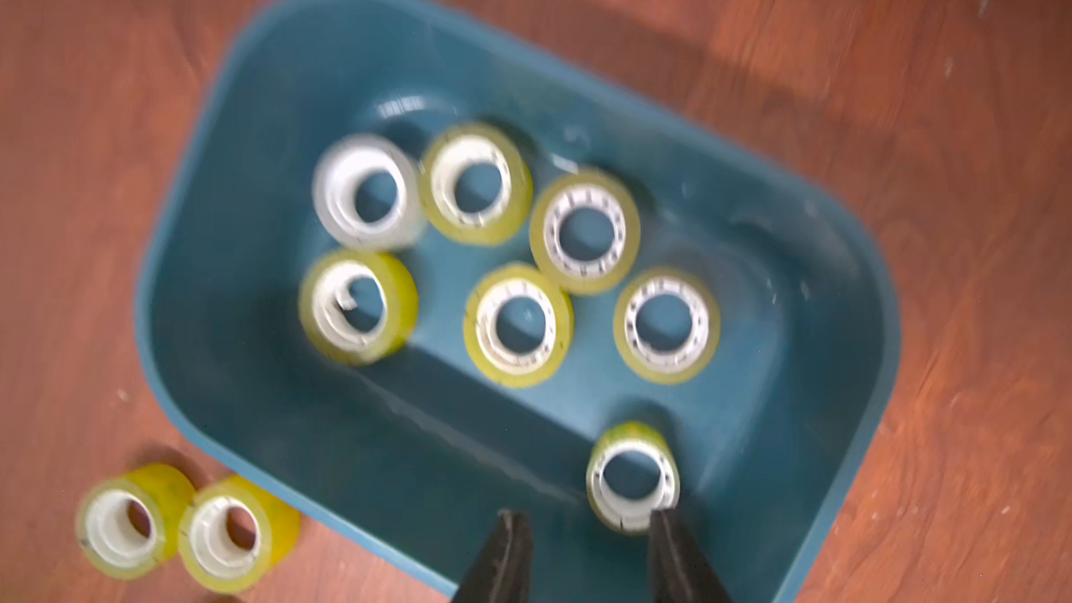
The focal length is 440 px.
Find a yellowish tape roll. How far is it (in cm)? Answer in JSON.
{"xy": [123, 549], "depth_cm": 21.8}
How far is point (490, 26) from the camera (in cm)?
21.3
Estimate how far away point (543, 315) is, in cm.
20.9
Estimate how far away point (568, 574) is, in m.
0.167
